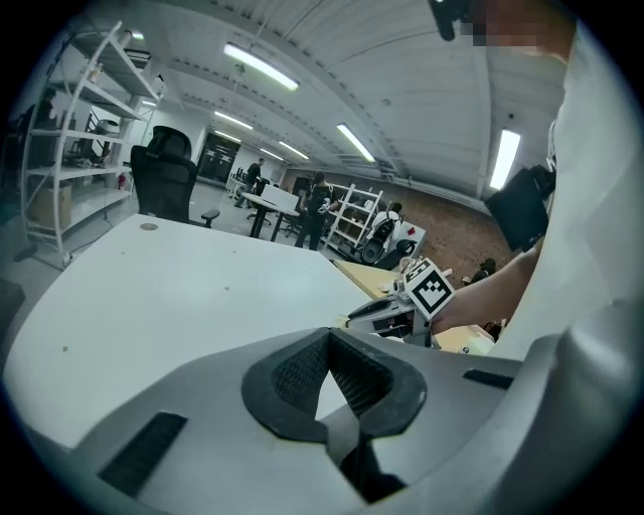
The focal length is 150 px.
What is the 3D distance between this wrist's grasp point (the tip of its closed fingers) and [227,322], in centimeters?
20.1

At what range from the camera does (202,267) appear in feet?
0.95

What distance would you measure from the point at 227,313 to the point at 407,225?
11.185 feet

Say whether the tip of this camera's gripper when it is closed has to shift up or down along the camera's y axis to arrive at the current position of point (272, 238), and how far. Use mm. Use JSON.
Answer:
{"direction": "up", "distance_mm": 367}

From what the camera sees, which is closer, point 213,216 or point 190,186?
point 190,186

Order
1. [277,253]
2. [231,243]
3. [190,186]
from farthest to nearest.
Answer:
[190,186]
[277,253]
[231,243]

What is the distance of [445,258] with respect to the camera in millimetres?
2882

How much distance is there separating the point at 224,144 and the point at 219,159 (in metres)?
0.61

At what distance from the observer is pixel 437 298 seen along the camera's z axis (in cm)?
20.4

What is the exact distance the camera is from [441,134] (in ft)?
5.51

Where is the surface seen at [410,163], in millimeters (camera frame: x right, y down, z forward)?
(1961, -2184, 3006)

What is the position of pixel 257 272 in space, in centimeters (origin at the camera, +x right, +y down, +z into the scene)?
(-18.4, 4.2, 38.4)

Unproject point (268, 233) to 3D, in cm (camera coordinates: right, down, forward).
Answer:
(-129.9, -50.0, 326.5)

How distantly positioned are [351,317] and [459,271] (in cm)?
365.6

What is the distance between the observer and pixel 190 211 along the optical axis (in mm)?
2486

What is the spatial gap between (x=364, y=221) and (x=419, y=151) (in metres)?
2.11

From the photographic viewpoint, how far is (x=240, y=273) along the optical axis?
1.130ft

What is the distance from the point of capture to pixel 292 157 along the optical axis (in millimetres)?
4764

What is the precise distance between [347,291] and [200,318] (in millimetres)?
425

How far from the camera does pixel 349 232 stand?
428.3cm

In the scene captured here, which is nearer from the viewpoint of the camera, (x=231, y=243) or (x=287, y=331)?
(x=287, y=331)

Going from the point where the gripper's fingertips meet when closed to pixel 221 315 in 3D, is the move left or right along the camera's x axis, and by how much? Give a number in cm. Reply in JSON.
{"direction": "left", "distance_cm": 18.1}

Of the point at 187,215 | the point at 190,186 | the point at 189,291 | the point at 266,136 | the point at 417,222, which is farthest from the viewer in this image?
the point at 266,136

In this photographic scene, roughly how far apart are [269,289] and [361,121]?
10.252ft

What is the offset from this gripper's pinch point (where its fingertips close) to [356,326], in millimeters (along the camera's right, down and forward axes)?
(47, 75, 153)

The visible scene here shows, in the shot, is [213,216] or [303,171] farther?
[303,171]

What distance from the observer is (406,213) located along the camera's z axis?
3550mm
